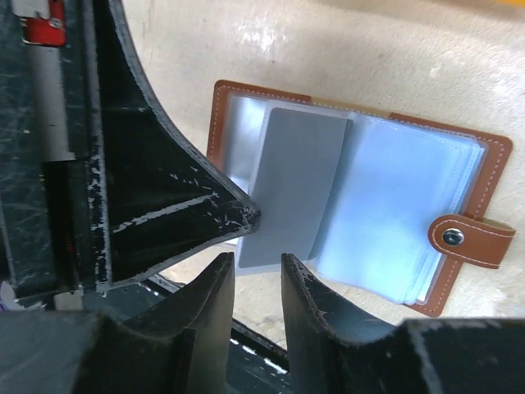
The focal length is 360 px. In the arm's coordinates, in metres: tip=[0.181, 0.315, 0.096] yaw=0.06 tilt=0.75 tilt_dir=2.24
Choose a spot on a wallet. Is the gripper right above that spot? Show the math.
Wallet: pixel (368, 180)
Spot straight below the gripper: (308, 228)
Offset right in the picture ≈ 0.029 m
Offset up in the picture ≈ 0.027 m
Picture right, in the arm's axes = (cos(yaw), sin(yaw)) = (cos(0.06), sin(0.06)) = (0.998, 0.060)
Picture up, in the arm's axes = (-sin(yaw), cos(yaw)) = (-0.060, 0.998)
Move = offset right × picture right + offset up × picture up = 0.029 × (0.998, 0.060) + 0.027 × (-0.060, 0.998) = (0.027, 0.029) m
Goal = tip + move = (0.181, 0.315) + (0.027, 0.029) = (0.208, 0.344) m
Distance to move = √(0.027² + 0.029²) = 0.040 m
Lined up (within 0.02 m)? 0.040 ≥ 0.02, so no
